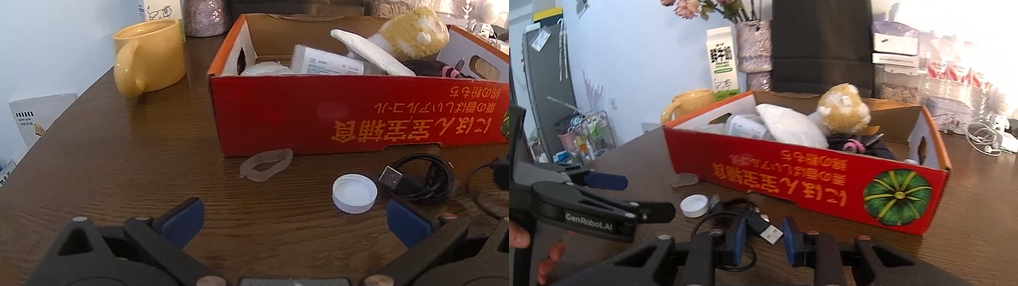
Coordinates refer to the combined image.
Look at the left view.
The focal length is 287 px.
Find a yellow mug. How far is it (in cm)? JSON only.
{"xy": [152, 57], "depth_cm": 30.9}
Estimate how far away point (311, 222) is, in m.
0.174
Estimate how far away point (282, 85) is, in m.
0.188
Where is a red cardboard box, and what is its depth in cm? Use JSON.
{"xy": [375, 119], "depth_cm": 21.1}
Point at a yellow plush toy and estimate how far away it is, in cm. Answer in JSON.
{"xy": [417, 34], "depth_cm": 26.2}
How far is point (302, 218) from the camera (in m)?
0.177
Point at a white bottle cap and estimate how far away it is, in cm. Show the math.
Pixel: (354, 194)
Opposite edges: (331, 189), (376, 198)
Apparent span = sqrt((376 - 331)^2 + (198 - 189)^2) = 46 px
True span ≈ 3.0 cm
Depth = focal length * true span / apparent span = 287 * 3.0 / 46 = 18.7 cm
